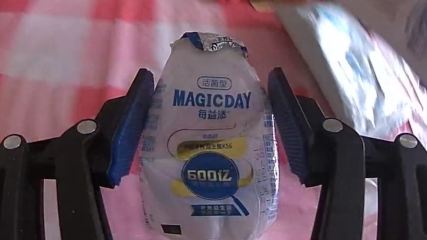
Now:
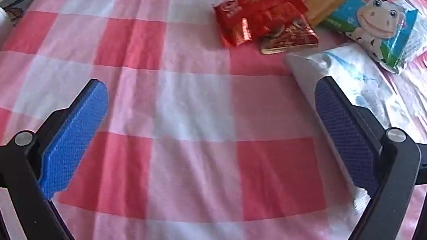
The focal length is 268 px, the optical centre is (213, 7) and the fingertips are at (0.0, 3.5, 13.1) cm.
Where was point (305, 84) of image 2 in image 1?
[297, 39]
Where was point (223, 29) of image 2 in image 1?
out of view
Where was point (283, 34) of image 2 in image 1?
out of view
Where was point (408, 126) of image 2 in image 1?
[391, 82]
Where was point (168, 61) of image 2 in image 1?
[163, 15]
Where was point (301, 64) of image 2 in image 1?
[292, 19]
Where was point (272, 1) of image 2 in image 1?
out of view
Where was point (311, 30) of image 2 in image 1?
out of view
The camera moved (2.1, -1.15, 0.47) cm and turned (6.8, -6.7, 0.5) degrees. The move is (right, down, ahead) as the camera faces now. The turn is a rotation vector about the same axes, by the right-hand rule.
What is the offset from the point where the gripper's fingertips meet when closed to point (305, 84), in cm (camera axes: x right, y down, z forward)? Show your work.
Same point in image 1: (297, 39)
Lens distortion: too large to triangulate
Estimated depth ≈ 18.8 cm
Right of the camera ≈ 7.0 cm
Down from the camera ≈ 5.8 cm
From the fingertips = (right, down, depth) − fingertips = (7.0, 5.8, 18.8) − (0.0, 3.5, 13.1) = (7.0, 2.3, 5.7) cm
Would the fingertips close on that exact spot? no
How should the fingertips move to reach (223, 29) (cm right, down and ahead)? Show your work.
Same point in image 1: out of view, so can't triangulate
Estimated depth ≈ 23.3 cm
Right of the camera = (x − centre x) × depth / focal length = (223 − 213) × 23.3 / 268 = 0.9 cm
Down from the camera = (y − centre y) × depth / focal length = (29 − 7) × 23.3 / 268 = 1.9 cm
From the fingertips = (right, down, depth) − fingertips = (0.9, 1.9, 23.3) − (0.0, 3.5, 13.1) = (0.9, -1.6, 10.2) cm
Would the fingertips close on that exact spot? no
